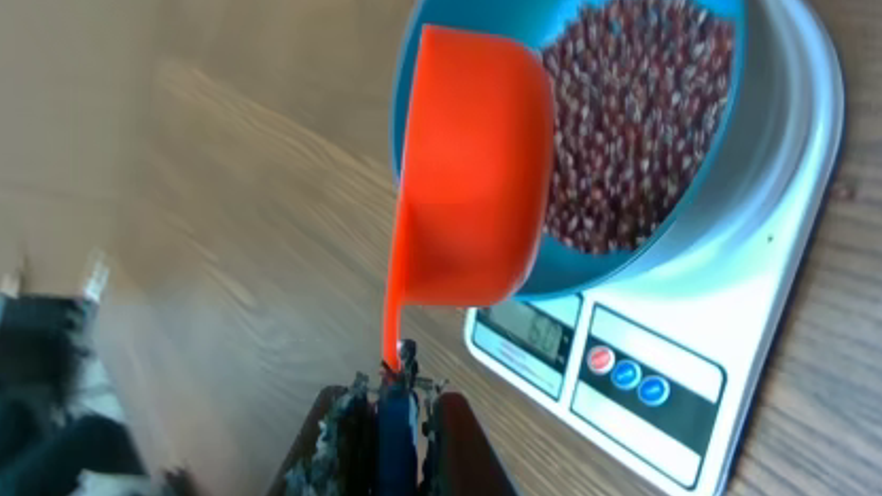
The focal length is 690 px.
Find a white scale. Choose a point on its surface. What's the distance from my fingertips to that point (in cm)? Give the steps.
Where the fingertips would meet: at (415, 427), depth ≈ 9.5 cm
White scale: at (637, 355), depth ≈ 29.7 cm
Ahead = object depth − fingertip depth = 29.7 − 9.5 = 20.2 cm
Right of the fingertips ≈ 9.6 cm
Down from the fingertips ≈ 4.3 cm
Straight-line distance = √(ahead² + right² + down²) = √(20.2² + 9.6² + 4.3²) = 22.8 cm
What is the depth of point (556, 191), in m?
0.311
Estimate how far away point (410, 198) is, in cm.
13.0
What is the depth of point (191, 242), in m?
0.740
